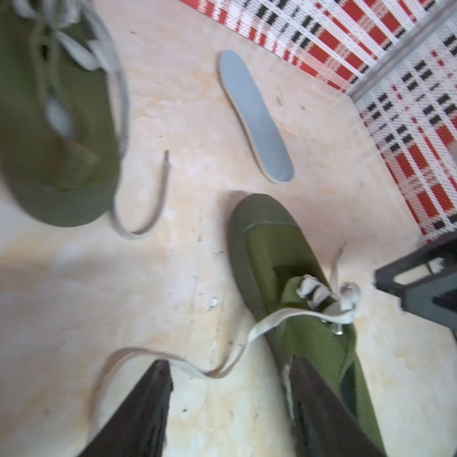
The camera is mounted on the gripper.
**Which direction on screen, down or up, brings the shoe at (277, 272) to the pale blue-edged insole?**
up

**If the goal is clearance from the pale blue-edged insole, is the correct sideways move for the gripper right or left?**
left

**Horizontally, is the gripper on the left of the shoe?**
yes

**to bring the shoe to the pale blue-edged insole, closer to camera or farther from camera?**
farther

